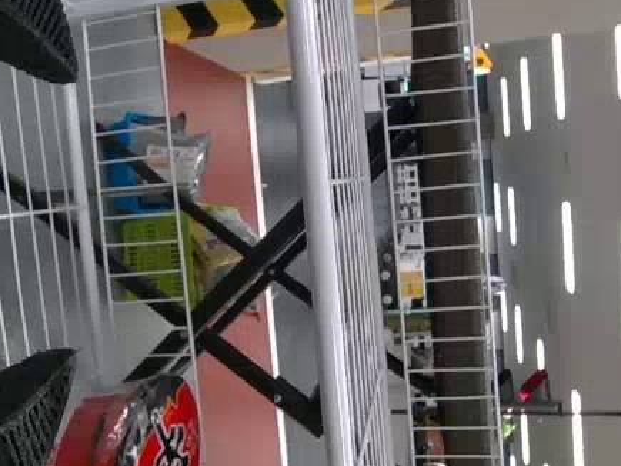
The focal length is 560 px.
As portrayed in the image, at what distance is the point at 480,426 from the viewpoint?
50.1 centimetres

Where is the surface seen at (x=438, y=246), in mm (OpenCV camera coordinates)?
(111, 11, 492)

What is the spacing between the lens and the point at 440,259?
0.493 meters

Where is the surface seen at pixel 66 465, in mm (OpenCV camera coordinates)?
(-170, 161, 388)

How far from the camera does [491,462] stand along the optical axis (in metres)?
0.507

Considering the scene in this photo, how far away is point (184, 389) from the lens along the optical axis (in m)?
0.478

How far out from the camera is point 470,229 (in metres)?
0.479

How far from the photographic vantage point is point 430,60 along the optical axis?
0.466 m

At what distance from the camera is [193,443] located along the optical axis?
1.597 feet

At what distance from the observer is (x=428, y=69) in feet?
1.555

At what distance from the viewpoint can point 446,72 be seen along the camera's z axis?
46.8 cm
